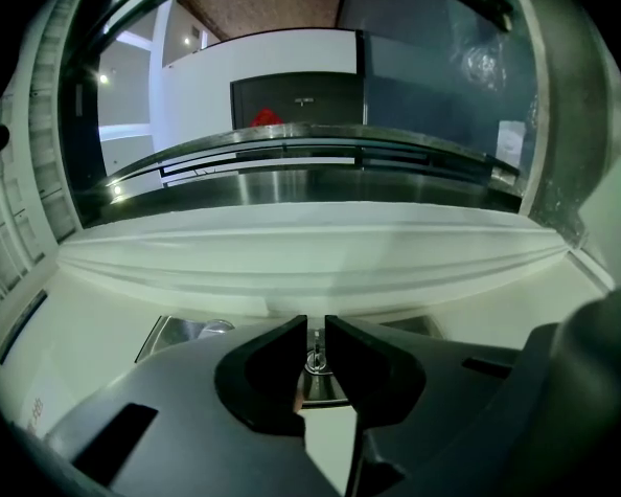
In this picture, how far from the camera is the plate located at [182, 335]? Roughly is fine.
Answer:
13 centimetres
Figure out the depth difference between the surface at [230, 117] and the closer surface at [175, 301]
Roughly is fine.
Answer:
207 centimetres
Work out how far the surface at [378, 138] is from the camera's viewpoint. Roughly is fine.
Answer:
36 centimetres
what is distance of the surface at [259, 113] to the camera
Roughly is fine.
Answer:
223 centimetres
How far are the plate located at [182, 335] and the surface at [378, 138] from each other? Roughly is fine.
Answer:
56 centimetres
